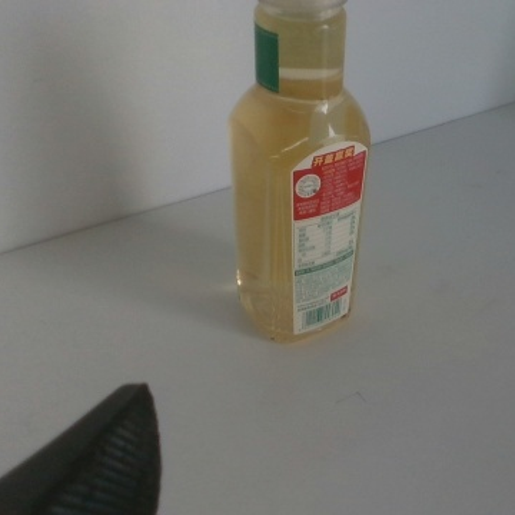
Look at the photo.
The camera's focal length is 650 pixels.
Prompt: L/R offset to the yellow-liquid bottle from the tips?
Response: About 0.9 inches left.

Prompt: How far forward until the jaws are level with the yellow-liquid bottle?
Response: Around 7.6 inches forward.

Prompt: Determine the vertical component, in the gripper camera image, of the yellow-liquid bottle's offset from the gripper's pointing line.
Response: 1.0 inches up.

